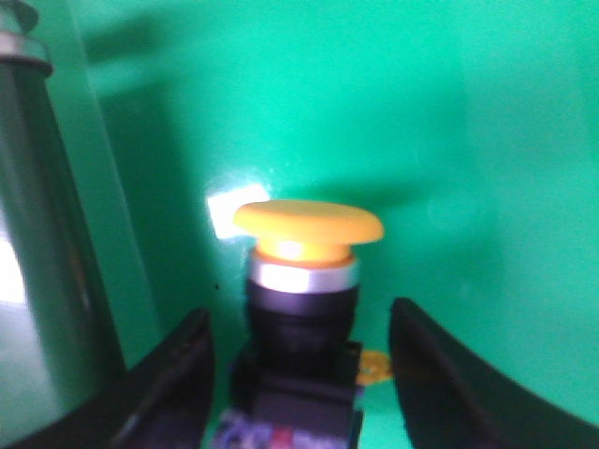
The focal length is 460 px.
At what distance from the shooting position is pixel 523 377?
155 millimetres

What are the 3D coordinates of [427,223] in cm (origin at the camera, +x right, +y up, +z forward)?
(4.3, -0.3, 15.3)

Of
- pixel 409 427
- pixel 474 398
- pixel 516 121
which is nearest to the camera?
pixel 474 398

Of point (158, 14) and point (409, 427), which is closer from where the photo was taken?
point (409, 427)

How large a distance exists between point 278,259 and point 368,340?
0.065 meters

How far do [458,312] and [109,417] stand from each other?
118 millimetres

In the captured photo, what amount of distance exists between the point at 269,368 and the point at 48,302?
49 millimetres

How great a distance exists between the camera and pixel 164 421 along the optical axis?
0.255ft

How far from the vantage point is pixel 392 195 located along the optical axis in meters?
0.153

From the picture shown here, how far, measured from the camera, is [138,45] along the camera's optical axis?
0.154 metres

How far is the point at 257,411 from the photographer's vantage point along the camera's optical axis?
4.06 inches

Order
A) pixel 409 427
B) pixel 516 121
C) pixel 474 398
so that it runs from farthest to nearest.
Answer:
pixel 516 121
pixel 409 427
pixel 474 398

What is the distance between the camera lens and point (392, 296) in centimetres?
15.5

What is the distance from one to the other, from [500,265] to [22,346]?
13.6cm

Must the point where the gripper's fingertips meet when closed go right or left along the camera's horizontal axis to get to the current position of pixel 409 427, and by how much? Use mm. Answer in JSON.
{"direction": "right", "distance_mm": 22}

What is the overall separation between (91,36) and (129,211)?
60 mm

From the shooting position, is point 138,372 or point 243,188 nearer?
point 138,372

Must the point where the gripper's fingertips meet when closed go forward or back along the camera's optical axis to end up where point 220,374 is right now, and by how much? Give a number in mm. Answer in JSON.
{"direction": "forward", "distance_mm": 43}

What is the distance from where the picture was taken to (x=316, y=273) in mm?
106

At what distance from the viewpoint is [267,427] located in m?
0.103

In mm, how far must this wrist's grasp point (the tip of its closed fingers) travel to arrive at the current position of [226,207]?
59

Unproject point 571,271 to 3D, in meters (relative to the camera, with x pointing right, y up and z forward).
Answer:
(0.089, -0.019, 0.151)

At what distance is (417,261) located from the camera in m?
0.154

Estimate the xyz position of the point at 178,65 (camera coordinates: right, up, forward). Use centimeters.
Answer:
(-3.9, 4.9, 15.4)

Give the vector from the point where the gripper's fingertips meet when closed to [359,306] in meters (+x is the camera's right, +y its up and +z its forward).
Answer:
(0.018, 0.001, 0.039)

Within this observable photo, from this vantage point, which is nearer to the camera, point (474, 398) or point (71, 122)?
point (474, 398)

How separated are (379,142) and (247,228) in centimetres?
6.2
